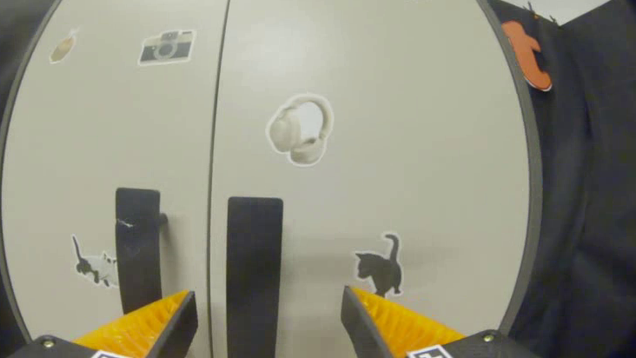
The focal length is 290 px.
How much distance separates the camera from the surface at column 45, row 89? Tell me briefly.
About 0.164 m from the camera.
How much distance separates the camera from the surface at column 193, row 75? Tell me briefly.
About 0.178 m from the camera.
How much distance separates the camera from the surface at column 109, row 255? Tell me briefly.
About 0.162 m from the camera.
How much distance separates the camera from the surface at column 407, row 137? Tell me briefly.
About 0.187 m from the camera.
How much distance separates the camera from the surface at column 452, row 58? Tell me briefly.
About 0.203 m from the camera.
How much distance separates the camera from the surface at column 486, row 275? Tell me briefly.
About 0.187 m from the camera.
